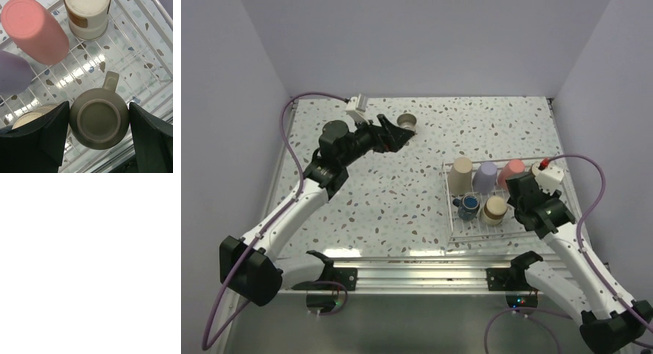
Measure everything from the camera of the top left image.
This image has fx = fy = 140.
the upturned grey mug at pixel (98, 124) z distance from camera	127 millimeters
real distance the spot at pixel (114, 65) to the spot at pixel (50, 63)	139 millimeters
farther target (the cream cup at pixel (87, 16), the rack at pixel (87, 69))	The rack
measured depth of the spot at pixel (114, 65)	323 millimeters
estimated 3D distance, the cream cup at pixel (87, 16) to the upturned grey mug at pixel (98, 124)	150 millimeters
